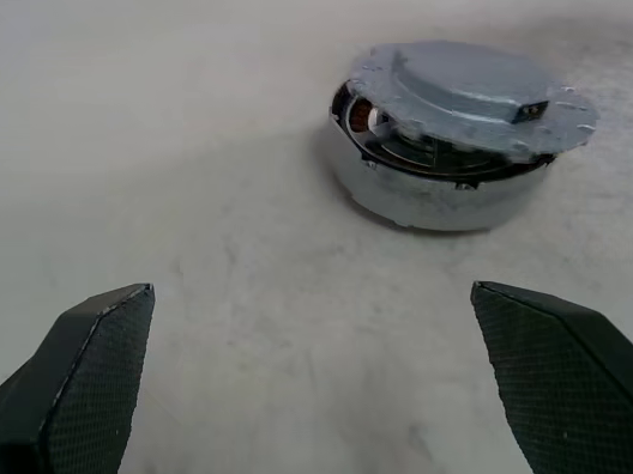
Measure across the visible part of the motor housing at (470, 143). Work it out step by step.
Actual size: about 8.4 cm
Opposite edges: (329, 108), (551, 163)
Apparent size = sqrt((551 - 329)^2 + (163 - 108)^2) = 229 px
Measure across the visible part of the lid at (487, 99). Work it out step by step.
Actual size: about 8.9 cm
Opposite edges: (356, 62), (593, 130)
Apparent size = sqrt((593 - 356)^2 + (130 - 62)^2) = 247 px
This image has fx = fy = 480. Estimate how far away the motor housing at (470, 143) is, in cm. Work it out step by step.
Depth = focal length * actual size / apparent size = 480 * 8.4 / 229 = 17.6 cm
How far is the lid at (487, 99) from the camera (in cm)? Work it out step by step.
Depth = focal length * actual size / apparent size = 480 * 8.9 / 247 = 17.3 cm
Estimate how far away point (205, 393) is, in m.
0.149
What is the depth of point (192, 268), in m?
0.182
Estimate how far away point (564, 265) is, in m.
0.173
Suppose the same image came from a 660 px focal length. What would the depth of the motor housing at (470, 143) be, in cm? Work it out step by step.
Depth = focal length * actual size / apparent size = 660 * 8.4 / 229 = 24.2 cm
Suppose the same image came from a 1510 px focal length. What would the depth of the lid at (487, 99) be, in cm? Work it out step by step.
Depth = focal length * actual size / apparent size = 1510 * 8.9 / 247 = 54.4 cm
